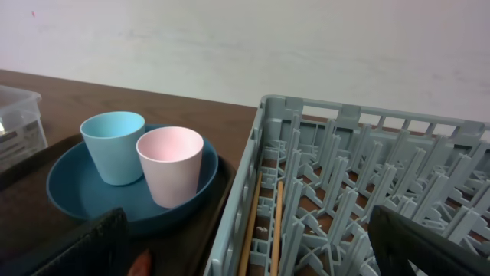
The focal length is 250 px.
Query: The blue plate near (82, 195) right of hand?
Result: No
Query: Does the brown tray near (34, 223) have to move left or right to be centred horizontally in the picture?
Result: Right
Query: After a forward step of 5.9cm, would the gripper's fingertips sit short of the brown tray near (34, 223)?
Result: Yes
